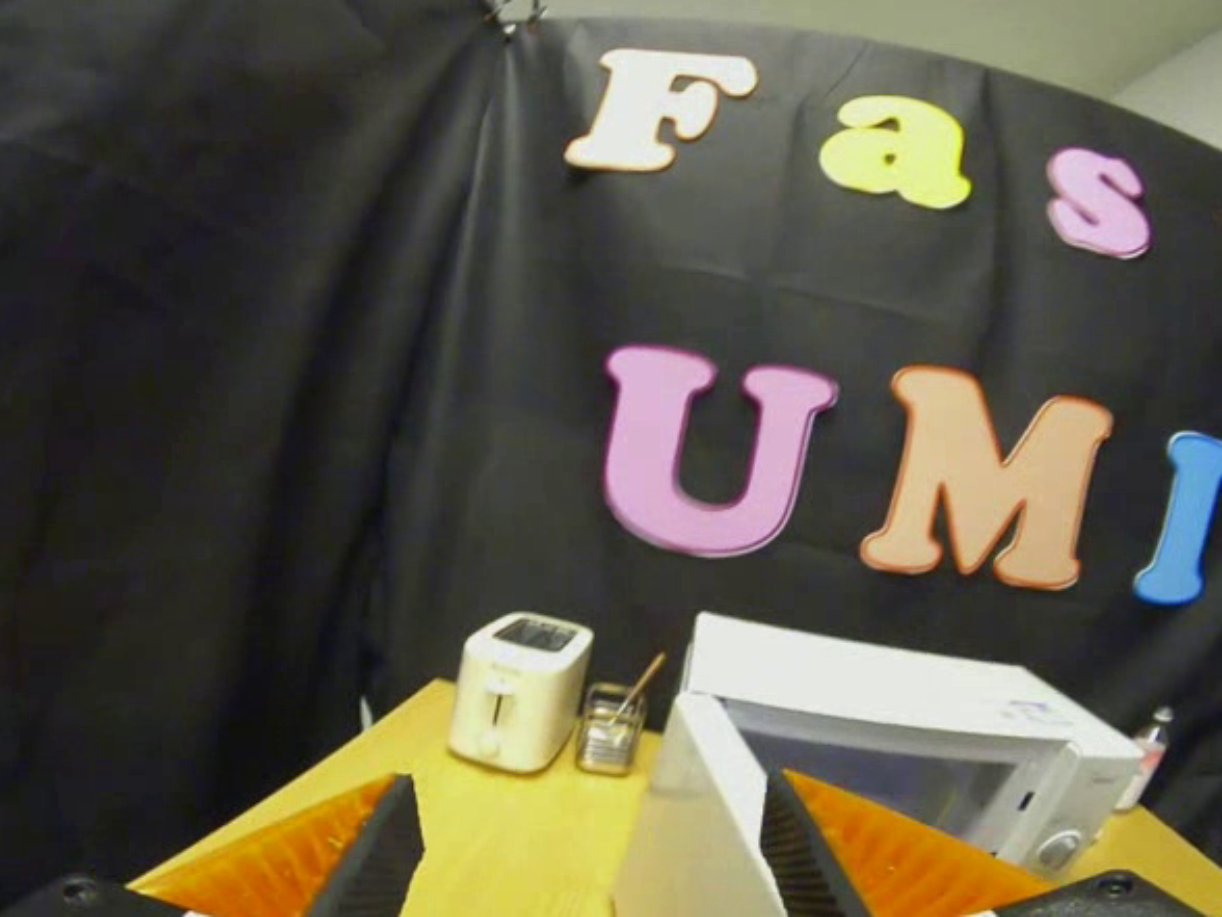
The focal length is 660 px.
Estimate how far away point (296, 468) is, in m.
0.755
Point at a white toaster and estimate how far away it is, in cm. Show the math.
Location: (524, 649)
Opposite edges: (457, 680), (578, 703)
Apparent size = √((578 − 457)² + (703 − 680)²) = 123 px
Actual size ≈ 13.4 cm
Depth = focal length × actual size / apparent size = 660 × 13.4 / 123 = 71.9 cm
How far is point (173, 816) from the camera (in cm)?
56.5
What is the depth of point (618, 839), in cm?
57.0
